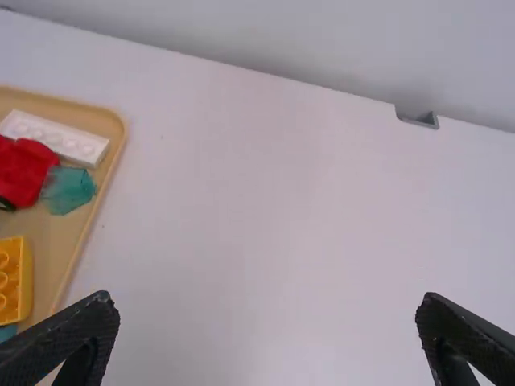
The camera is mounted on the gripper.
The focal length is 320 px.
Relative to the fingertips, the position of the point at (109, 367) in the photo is lower.
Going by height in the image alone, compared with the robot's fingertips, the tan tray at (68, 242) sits higher.
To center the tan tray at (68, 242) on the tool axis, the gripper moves 17 cm left and 8 cm down.
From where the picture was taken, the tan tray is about 27 cm away.
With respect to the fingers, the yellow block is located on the left.
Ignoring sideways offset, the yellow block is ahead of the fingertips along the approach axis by 11 cm.
